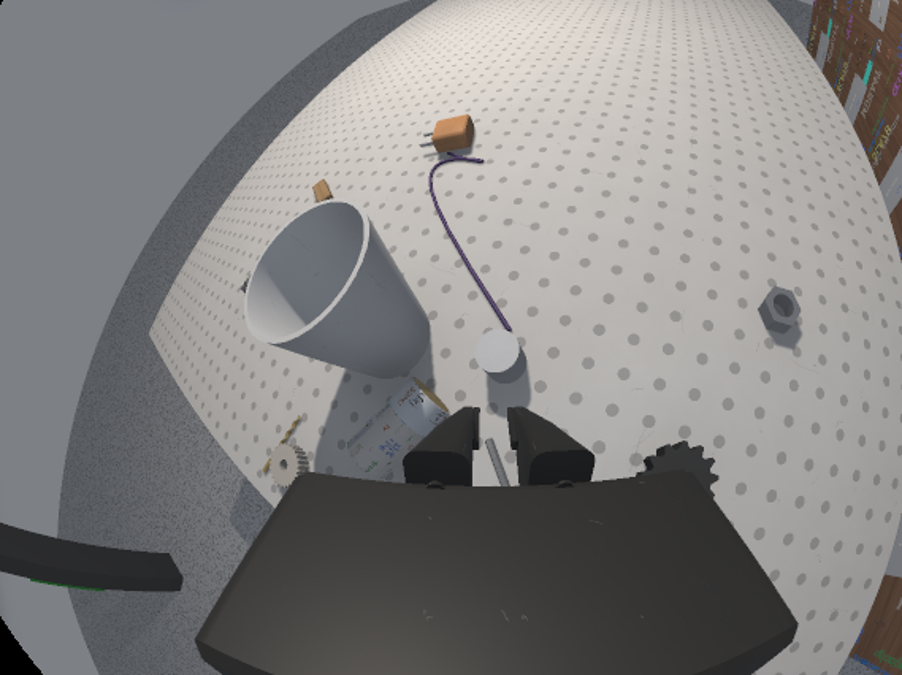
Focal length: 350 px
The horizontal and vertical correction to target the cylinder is 0.6 cm to the right and 0.2 cm up.
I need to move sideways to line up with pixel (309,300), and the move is 12.3 cm to the left.
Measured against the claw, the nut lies right.
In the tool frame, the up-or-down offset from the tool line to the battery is 3.7 cm down.
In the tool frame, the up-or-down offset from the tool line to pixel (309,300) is 2.8 cm up.
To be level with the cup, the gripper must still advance 9.3 cm.
